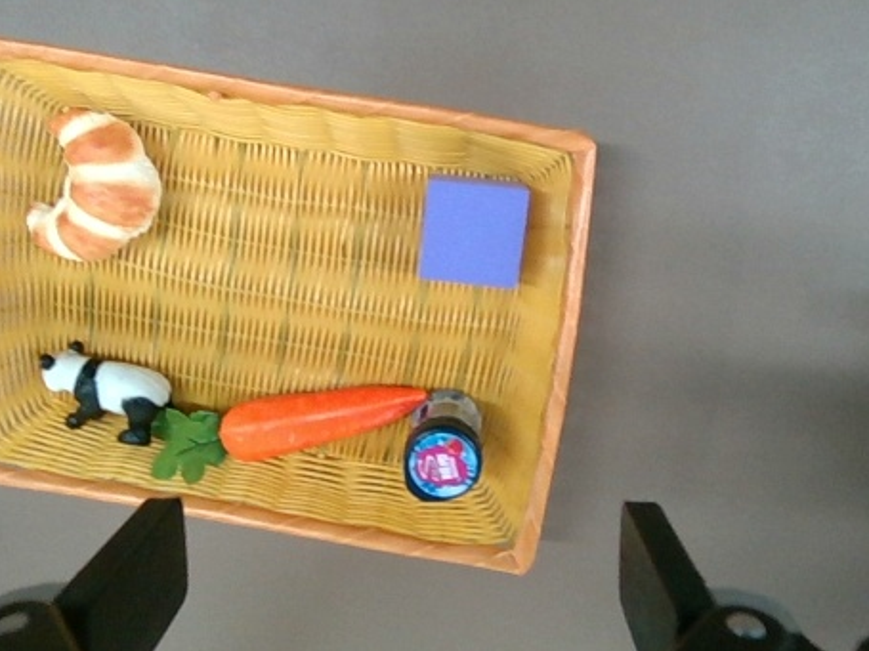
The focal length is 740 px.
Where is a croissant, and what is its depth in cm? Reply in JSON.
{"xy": [105, 209], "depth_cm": 45.7}
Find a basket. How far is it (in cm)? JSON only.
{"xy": [272, 281], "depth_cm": 51.4}
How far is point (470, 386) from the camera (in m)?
0.52
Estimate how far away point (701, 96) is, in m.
0.49
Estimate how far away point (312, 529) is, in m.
0.47
